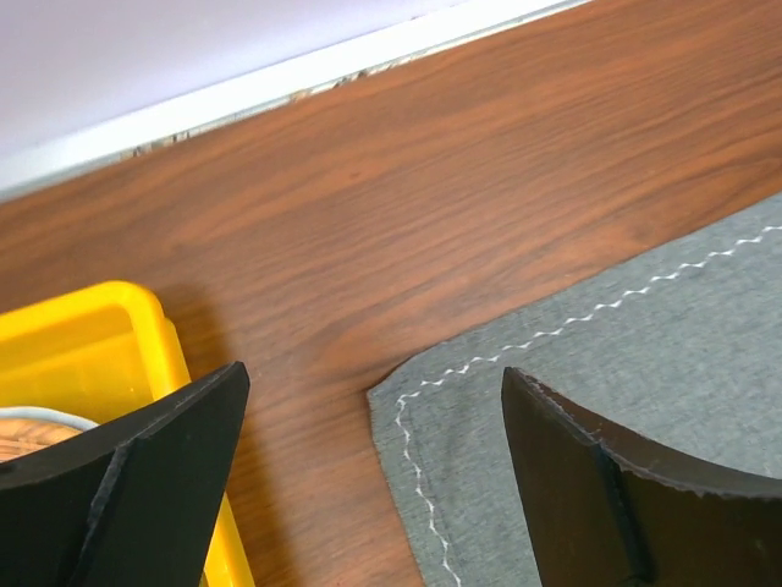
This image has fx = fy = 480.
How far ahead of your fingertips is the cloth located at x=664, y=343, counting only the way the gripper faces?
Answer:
9.8 cm in the pointing direction.
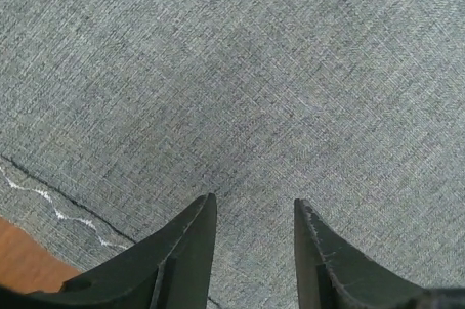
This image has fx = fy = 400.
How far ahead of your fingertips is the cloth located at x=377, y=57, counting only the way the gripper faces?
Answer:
7.6 cm in the pointing direction.
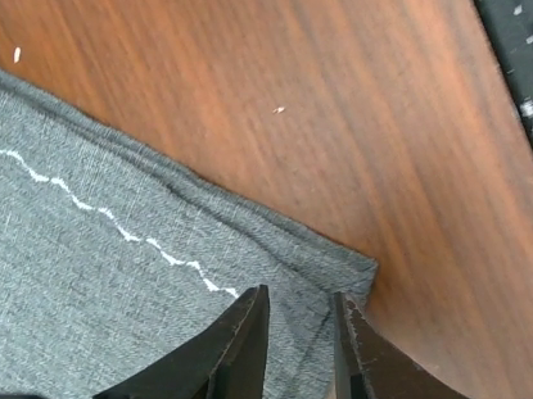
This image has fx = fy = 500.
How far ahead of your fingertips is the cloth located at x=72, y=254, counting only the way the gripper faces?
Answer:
4.1 cm in the pointing direction.
